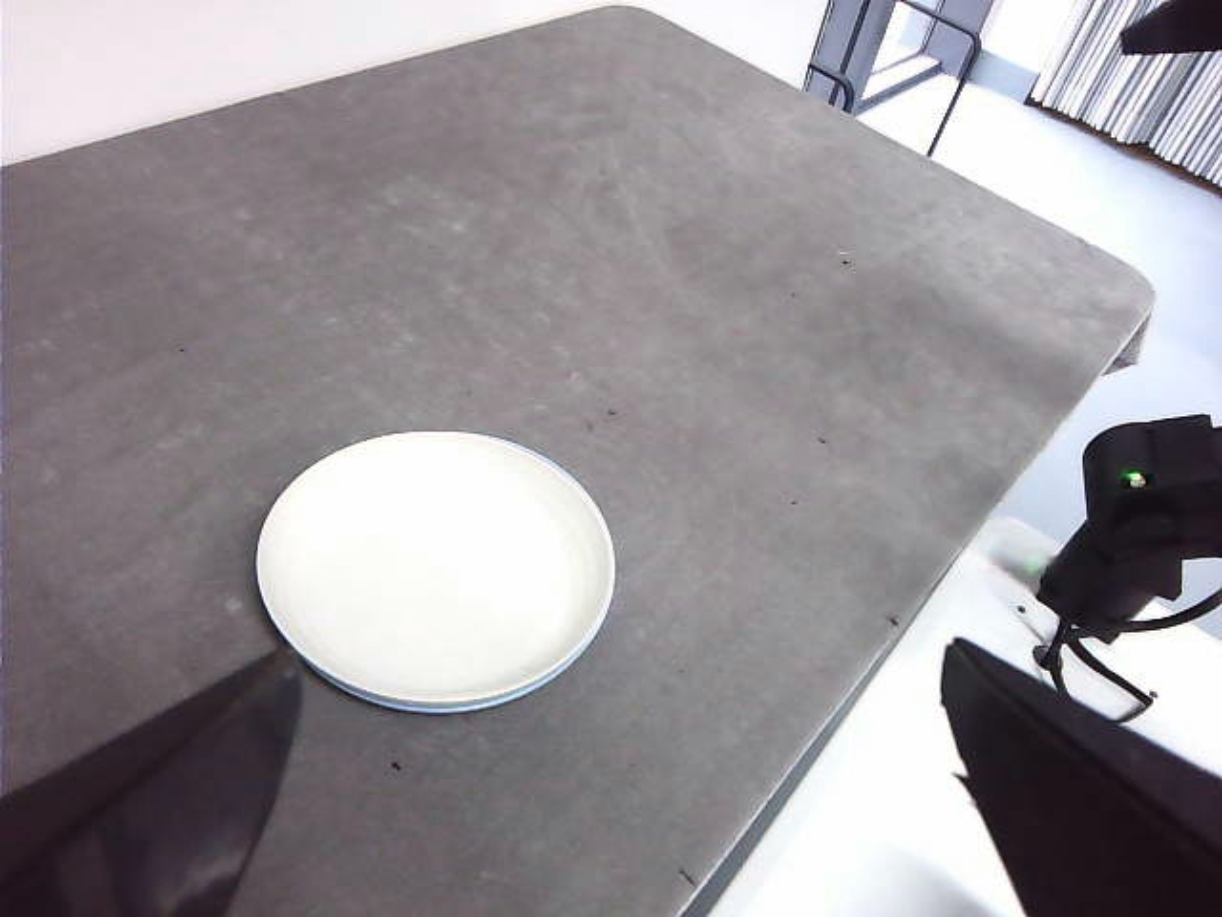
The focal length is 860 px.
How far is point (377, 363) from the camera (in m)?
0.649
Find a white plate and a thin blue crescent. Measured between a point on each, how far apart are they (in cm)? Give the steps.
White plate: pixel (434, 566), depth ≈ 53.5 cm
Thin blue crescent: pixel (573, 658), depth ≈ 50.6 cm
Difference in the image plane ≈ 10.1 cm
Depth difference = 53.5 − 50.6 = 2.9 cm
Distance = √(difference in the image plane² + depth difference²) = √(10.1² + 2.9²) = 10.5 cm
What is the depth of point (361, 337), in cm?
66.6
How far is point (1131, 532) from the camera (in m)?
0.513
